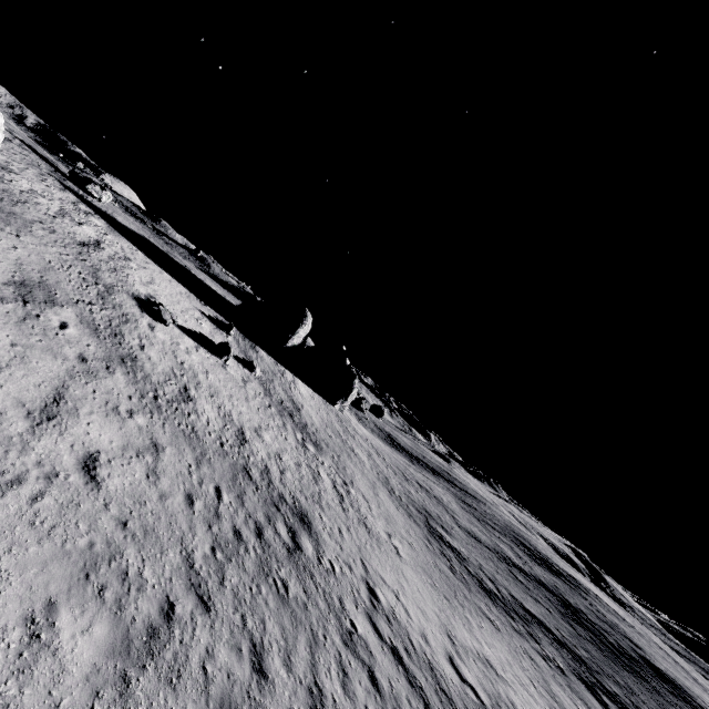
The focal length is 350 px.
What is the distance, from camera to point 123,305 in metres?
19.2

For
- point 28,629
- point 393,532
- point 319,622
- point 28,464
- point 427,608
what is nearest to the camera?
point 28,629

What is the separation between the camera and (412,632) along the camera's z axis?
15422mm

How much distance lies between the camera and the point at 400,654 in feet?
43.8

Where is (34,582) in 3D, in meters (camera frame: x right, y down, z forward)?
(-5.77, 4.11, 6.39)

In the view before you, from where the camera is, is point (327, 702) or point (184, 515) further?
point (184, 515)

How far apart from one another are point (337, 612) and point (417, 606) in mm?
7335

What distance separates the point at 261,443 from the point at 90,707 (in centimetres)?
1484

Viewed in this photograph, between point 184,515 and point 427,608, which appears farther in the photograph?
point 427,608

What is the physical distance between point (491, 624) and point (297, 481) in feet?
52.8

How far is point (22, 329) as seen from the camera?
37.5 feet

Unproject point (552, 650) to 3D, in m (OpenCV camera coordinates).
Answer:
(14.45, 21.66, 25.91)

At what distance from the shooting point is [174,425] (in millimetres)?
14383

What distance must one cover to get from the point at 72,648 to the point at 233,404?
51.9 feet

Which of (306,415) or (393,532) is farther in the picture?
(306,415)

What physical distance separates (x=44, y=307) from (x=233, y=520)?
10.6m

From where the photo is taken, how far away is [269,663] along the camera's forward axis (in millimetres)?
8797

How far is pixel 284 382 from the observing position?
37000 mm

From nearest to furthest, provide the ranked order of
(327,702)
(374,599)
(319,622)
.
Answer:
(327,702) → (319,622) → (374,599)

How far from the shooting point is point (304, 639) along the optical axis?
1033 centimetres

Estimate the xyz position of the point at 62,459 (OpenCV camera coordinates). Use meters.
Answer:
(-7.36, 2.64, 8.94)

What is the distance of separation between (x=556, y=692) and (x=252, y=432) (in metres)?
23.0

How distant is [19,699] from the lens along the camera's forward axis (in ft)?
16.8
